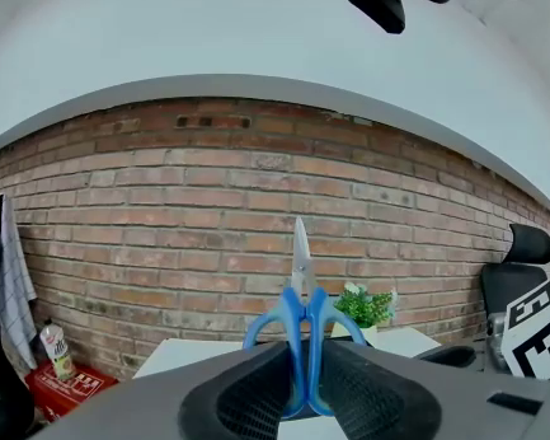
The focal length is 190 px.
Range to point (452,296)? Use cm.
54.5
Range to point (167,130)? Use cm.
57.1
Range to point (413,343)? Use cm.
41.2
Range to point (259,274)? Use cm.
53.3
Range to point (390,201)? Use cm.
57.2
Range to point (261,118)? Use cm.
58.2
